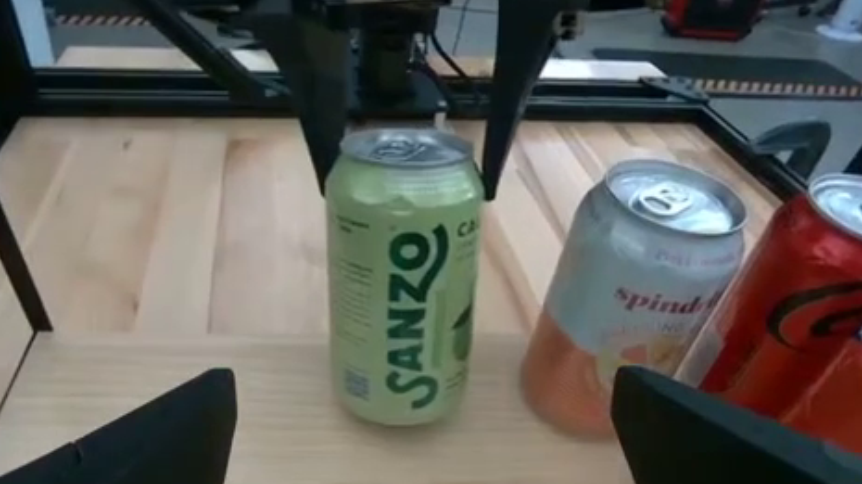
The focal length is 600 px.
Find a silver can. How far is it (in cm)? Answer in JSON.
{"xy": [649, 262], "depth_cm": 23.2}
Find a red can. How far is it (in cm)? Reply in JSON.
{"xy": [859, 245], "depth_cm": 22.4}
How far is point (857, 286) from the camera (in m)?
0.226
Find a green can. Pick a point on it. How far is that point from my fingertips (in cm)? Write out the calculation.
Where the fingertips would meet: pixel (434, 388), depth ≈ 10.9 cm
Green can: pixel (403, 182), depth ≈ 22.9 cm
Ahead = object depth - fingertip depth = 22.9 - 10.9 = 12.0 cm
Right of the fingertips ≈ 0.0 cm
Down from the fingertips ≈ -5.8 cm
Straight-line distance = √(ahead² + right² + down²) = √(12.0² + 0.0² + (-5.8)²) = 13.3 cm
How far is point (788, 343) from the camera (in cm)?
25.1
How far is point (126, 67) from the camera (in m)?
0.650
